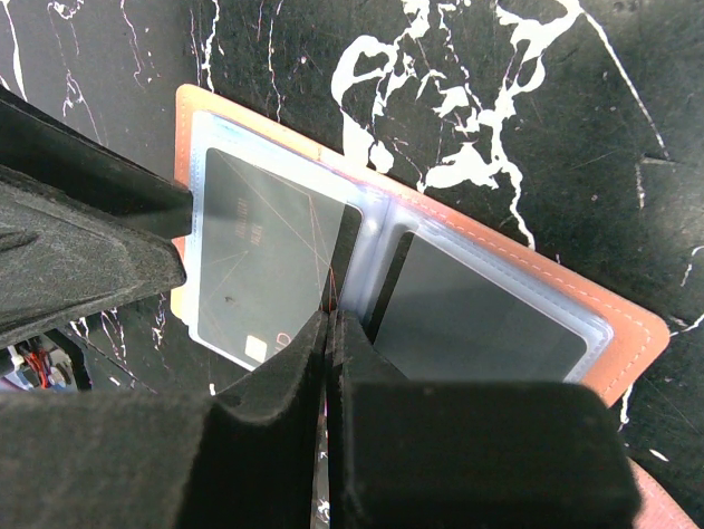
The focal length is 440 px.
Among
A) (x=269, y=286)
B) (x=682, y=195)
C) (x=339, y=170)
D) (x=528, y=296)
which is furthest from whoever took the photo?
(x=269, y=286)

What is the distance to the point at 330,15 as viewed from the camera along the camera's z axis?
11.6 centimetres

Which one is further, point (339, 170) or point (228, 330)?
point (228, 330)

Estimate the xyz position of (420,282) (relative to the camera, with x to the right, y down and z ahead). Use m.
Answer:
(0.019, 0.005, 0.124)

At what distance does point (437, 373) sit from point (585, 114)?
0.080 m

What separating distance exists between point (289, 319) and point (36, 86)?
0.173 metres

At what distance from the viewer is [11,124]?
0.438 feet

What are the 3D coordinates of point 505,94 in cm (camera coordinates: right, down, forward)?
(3.5, -3.9, 10.0)

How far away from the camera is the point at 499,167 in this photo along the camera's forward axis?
0.107 m

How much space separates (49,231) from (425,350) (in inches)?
4.08

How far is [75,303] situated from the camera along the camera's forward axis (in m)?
0.112

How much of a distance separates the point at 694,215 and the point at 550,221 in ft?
0.091

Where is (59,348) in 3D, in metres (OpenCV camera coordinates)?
(-0.216, 0.062, 0.321)

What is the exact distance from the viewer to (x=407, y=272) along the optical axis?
4.91 inches

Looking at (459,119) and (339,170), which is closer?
(459,119)

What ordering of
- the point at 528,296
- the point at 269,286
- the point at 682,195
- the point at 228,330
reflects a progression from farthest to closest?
the point at 228,330, the point at 269,286, the point at 528,296, the point at 682,195

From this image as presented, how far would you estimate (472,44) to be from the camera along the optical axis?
0.327ft

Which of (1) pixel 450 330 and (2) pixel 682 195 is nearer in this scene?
(2) pixel 682 195

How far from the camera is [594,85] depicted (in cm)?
9.0

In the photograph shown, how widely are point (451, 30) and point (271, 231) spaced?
0.078 meters

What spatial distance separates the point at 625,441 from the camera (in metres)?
0.115

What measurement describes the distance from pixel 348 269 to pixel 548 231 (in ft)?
0.189

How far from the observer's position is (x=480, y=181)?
0.111m
